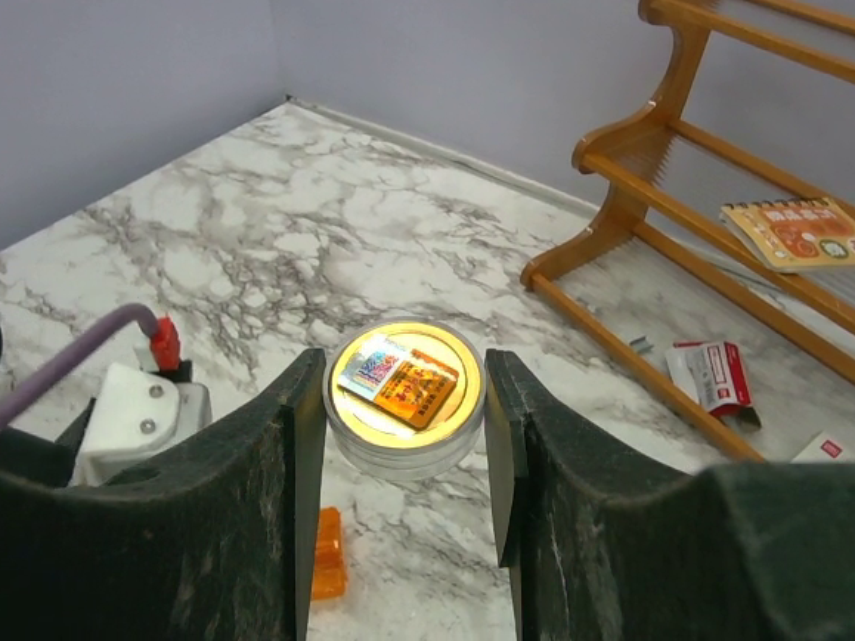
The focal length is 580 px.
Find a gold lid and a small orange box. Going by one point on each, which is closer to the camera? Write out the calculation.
Gold lid: at (437, 341), depth ≈ 14.7 cm
Small orange box: at (330, 582), depth ≈ 39.7 cm
Compare the depths: 14.7 < 39.7
Closer to the camera: gold lid
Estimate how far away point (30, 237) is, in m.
0.673
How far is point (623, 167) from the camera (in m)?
0.545
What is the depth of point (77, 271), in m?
0.632
